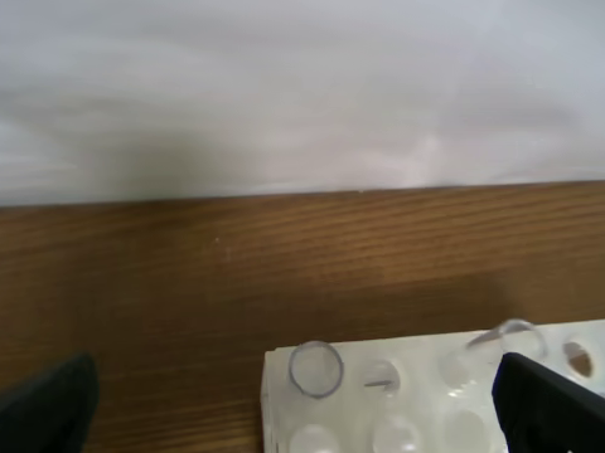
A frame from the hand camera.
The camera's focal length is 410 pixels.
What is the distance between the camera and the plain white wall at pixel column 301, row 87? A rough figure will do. about 23cm
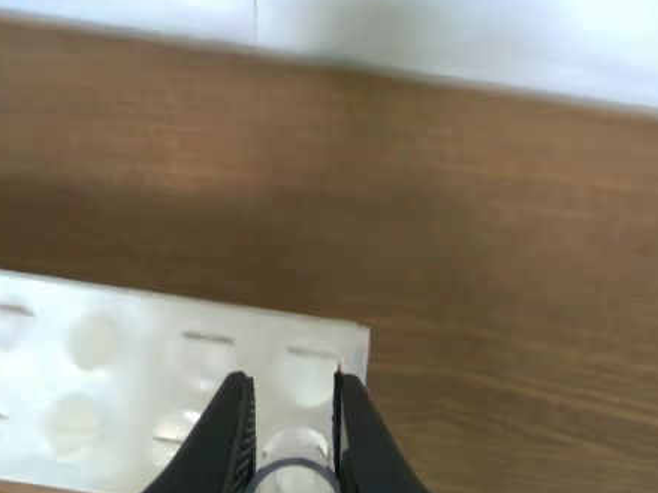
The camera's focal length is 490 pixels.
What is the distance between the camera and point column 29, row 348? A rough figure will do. about 13cm
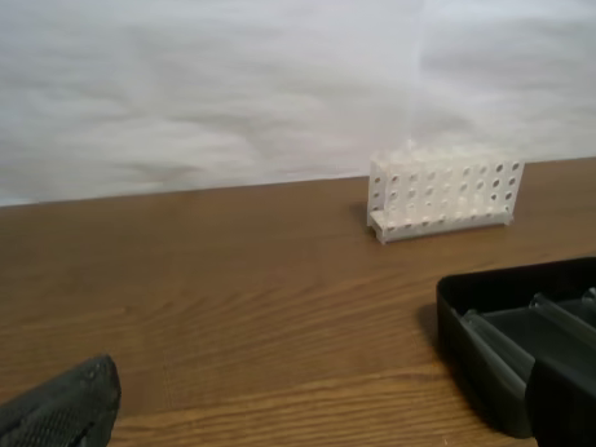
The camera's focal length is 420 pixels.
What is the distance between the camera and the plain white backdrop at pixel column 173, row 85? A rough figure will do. about 55cm
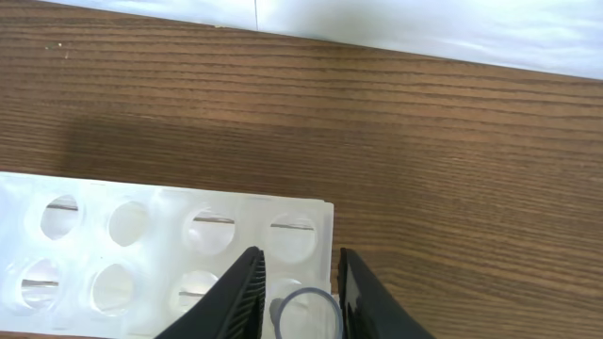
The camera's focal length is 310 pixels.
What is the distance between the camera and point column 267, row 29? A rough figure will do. about 24cm
